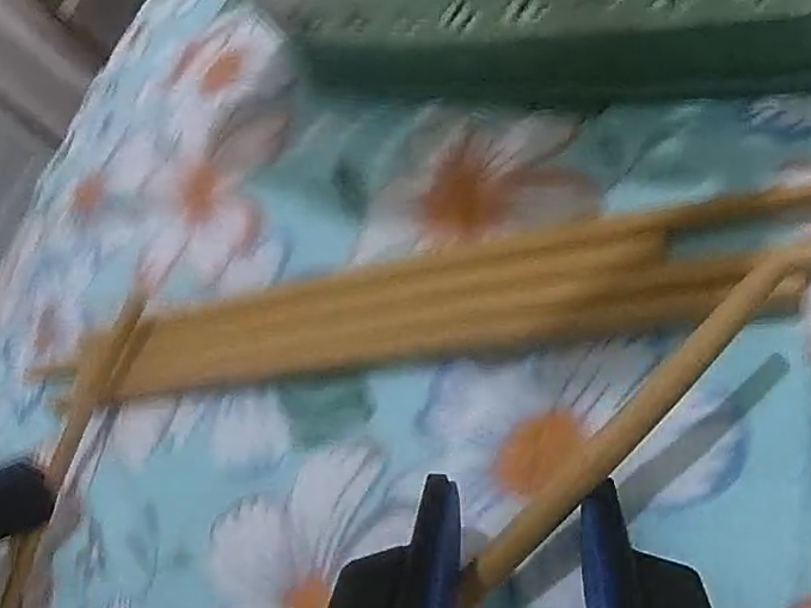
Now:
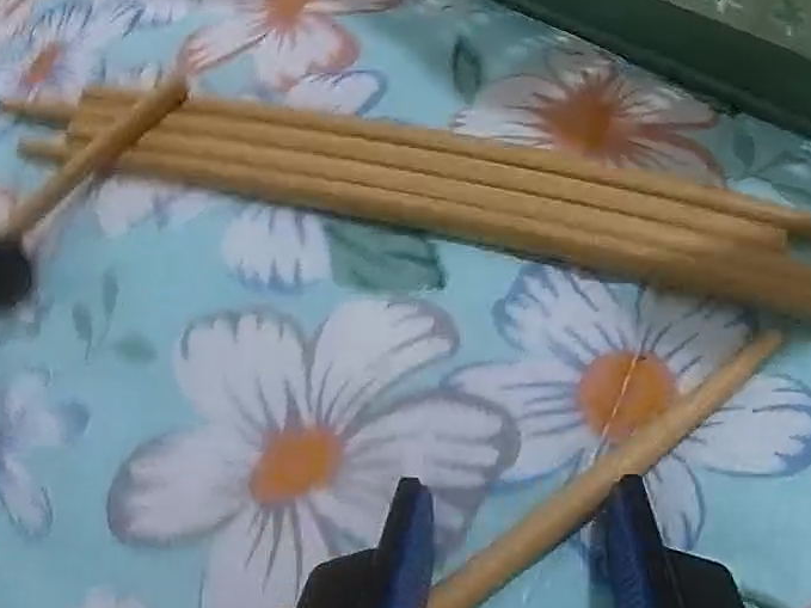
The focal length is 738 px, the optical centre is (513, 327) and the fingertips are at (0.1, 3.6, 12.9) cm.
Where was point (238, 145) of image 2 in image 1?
[194, 348]
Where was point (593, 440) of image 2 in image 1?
[520, 503]
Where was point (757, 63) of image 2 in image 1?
[601, 52]
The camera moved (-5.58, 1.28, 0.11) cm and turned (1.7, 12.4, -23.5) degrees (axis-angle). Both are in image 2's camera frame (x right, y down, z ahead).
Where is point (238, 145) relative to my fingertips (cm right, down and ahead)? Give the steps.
In image 1: (194, 348)
Lens distortion: large, but it mostly cancels out here
Corrected for the turn = (194, 348) rotated by (-1.7, -12.4, 23.5) degrees = (3, 193)
Shift in x = 3 - 238 = -235 px
Pixels from centre = 3 - 513 = -510 px
Depth = (focal length × move right - pixels from centre × move ahead) / shift = (738 × (-5.58) - (-510) × 0.11) / (-235) = (-4118.04 - (-56.1)) / (-235) = -4061.94 / (-235) = 17.3 cm
Right of the camera ≈ -7.0 cm
Down from the camera ≈ -4.6 cm
Offset = (right, down, depth) - fingertips = (-7.0, -4.6, 17.3) - (0.1, 3.6, 12.9) = (-7.1, -8.2, 4.4) cm
Between the fingers? no
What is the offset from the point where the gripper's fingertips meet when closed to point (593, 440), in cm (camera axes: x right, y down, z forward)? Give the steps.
In image 1: (520, 503)
Lens distortion: small
Corrected for the turn = (520, 503) rotated by (-1.7, -12.4, 23.5) degrees = (283, 486)
Shift in x = 283 - 593 = -310 px
Pixels from centre = 283 - 513 = -230 px
Depth = (focal length × move right - pixels from centre × move ahead) / shift = (738 × (-5.58) - (-230) × 0.11) / (-310) = (-4118.04 - (-25.3)) / (-310) = -4092.74 / (-310) = 13.2 cm
Right of the camera = (x - centre x) × depth / focal length = (593 - 513) × 13.2 / 738 = 1.4 cm
Down from the camera = (y - centre y) × depth / focal length = (440 - 327) × 13.2 / 738 = 2.0 cm
Offset = (right, down, depth) - fingertips = (1.4, 2.0, 13.2) - (0.1, 3.6, 12.9) = (1.3, -1.6, 0.3) cm
Between the fingers? maybe
